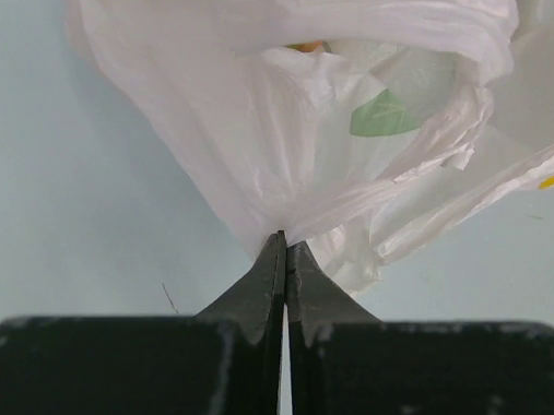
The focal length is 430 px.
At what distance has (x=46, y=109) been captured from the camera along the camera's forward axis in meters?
0.326

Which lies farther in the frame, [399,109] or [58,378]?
[399,109]

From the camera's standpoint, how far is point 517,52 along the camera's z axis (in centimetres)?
28.5

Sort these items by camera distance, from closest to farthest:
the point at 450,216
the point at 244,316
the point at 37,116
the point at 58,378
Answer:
the point at 58,378, the point at 244,316, the point at 450,216, the point at 37,116

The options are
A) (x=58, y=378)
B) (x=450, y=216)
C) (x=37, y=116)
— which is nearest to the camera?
(x=58, y=378)

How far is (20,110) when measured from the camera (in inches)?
12.93

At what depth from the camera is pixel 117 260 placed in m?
0.315

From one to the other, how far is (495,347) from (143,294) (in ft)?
1.009

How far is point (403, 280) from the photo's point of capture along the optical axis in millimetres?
294

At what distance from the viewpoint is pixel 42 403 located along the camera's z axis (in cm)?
3.0

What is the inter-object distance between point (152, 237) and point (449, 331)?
300 mm

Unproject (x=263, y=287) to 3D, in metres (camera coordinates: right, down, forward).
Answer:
(-0.003, 0.018, 0.096)

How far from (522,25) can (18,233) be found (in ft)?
1.304

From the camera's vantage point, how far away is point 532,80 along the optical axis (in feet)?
0.939

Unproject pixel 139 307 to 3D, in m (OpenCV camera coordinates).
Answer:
(-0.101, 0.072, 0.312)

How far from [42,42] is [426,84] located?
0.967 ft

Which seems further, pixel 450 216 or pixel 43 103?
pixel 43 103

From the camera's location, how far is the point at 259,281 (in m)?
0.100

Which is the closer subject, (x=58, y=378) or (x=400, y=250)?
(x=58, y=378)

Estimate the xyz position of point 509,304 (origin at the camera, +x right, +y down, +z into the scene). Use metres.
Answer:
(0.160, 0.066, 0.287)

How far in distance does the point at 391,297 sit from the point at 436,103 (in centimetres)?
13.8

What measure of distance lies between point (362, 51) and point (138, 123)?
17.4cm

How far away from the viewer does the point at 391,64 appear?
29.6 cm
